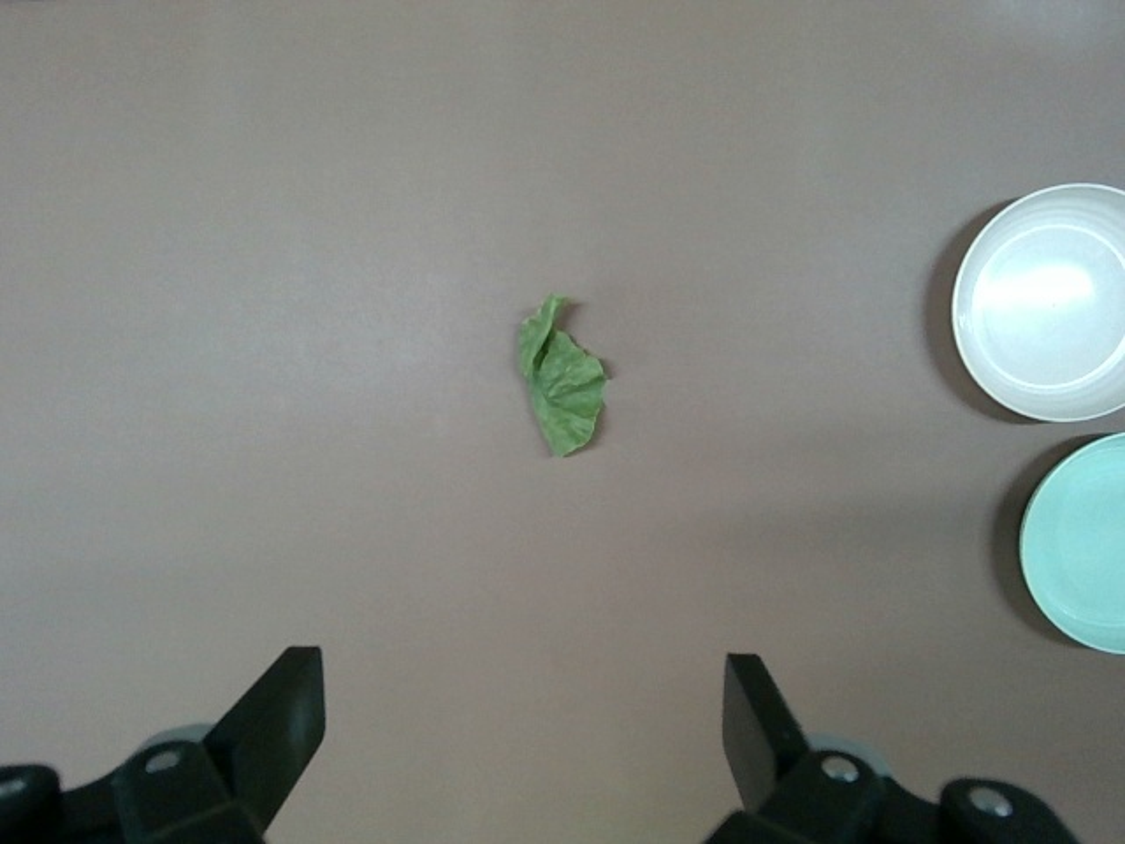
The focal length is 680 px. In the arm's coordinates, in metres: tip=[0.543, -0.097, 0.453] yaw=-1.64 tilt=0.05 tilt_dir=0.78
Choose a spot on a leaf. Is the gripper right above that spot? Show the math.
Leaf: pixel (565, 377)
Going straight down, the gripper lands at: (577, 470)
Error right in the picture ~ -0.009 m
Error up in the picture ~ 0.085 m
Picture right, in the arm's axes = (cos(yaw), sin(yaw)) = (cos(-1.64), sin(-1.64)) = (-0.069, -0.998)
Picture up, in the arm's axes = (-sin(yaw), cos(yaw)) = (0.998, -0.069)
Move = error right * picture right + error up * picture up = -0.009 * (-0.069, -0.998) + 0.085 * (0.998, -0.069) = (0.085, 0.003) m
Goal = tip + move = (0.543, -0.097) + (0.085, 0.003) = (0.628, -0.094) m
Length of the move = sqrt(0.085**2 + 0.003**2) = 0.085 m
Lined up (within 0.02 m)? 0.085 >= 0.02, so no
